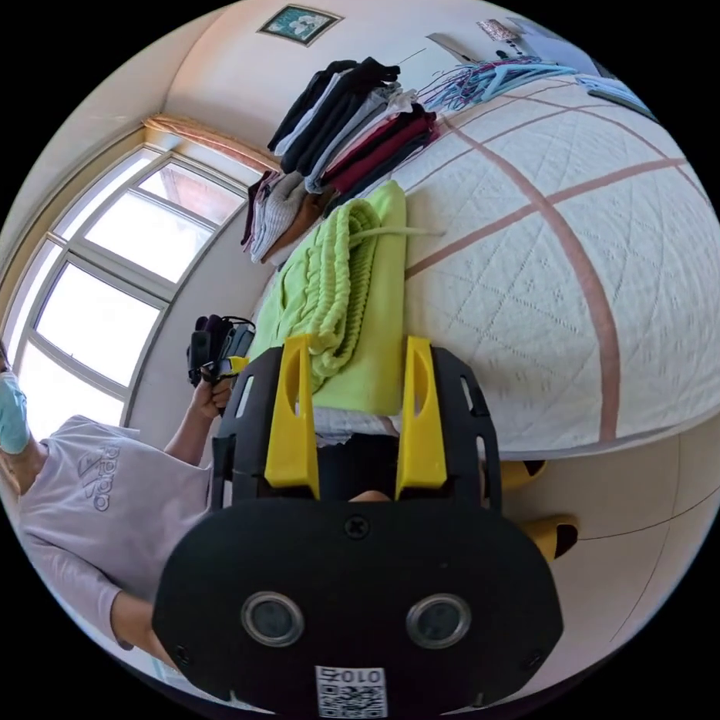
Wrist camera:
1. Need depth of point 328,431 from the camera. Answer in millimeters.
342
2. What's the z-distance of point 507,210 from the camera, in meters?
0.134
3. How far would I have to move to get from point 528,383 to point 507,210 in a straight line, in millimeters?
149
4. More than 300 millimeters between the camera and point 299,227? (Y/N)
Y
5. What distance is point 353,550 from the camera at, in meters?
0.038
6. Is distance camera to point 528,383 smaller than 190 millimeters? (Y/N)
Y
